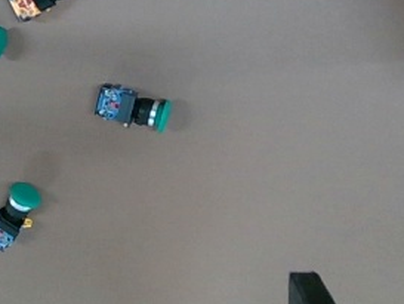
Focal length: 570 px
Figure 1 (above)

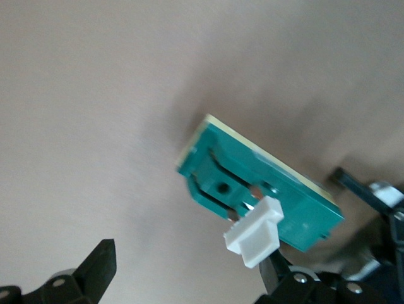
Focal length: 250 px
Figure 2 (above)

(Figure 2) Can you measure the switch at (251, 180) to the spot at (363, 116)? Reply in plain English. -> As the crow flies, the switch at (251, 180) to the spot at (363, 116) is 3.8in.
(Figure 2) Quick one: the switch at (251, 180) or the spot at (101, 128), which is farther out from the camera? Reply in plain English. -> Of the spot at (101, 128) and the switch at (251, 180), the more distant from the viewpoint is the spot at (101, 128).
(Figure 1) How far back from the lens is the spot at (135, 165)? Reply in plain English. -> In camera coordinates, the spot at (135, 165) has a depth of 26.3in.
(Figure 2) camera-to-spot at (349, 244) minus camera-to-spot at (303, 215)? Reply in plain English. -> The additional distance from the camera to the spot at (349, 244), beyond the spot at (303, 215), is 1.8in.
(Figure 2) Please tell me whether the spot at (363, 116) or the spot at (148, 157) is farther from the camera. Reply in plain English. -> Seen from the camera, of the spot at (363, 116) and the spot at (148, 157) the further one is the spot at (148, 157).
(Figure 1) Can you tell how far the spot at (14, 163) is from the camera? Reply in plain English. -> The photo places the spot at (14, 163) at a depth of 26.3in.
